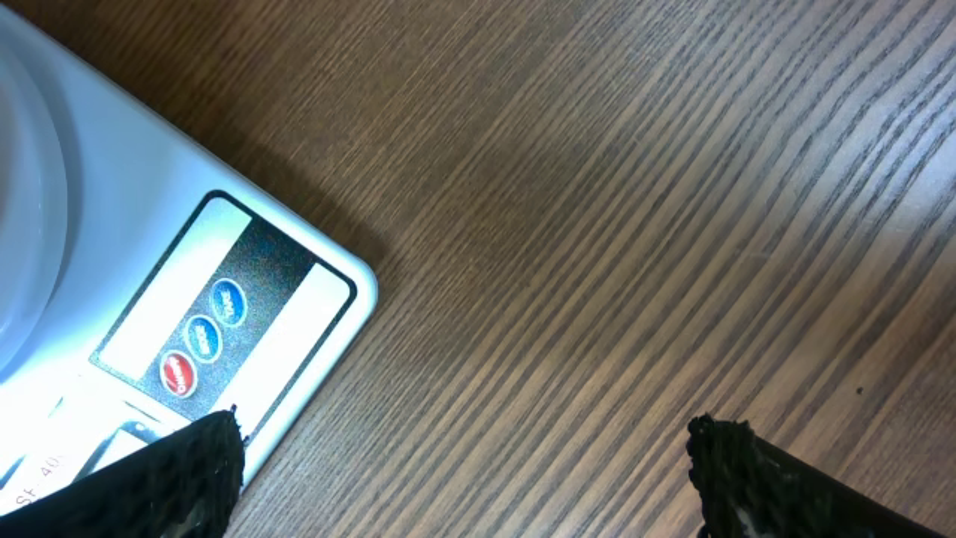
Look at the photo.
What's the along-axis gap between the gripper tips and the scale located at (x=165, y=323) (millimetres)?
approximately 57 mm
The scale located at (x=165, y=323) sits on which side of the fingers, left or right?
left
